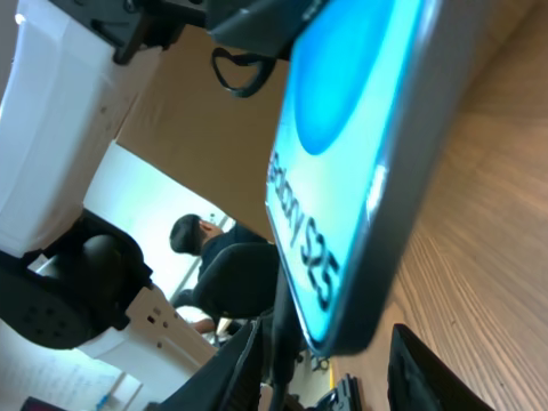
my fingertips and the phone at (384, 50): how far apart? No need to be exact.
7 cm.
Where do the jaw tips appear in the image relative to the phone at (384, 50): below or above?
Below.
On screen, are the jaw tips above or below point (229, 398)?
Above.
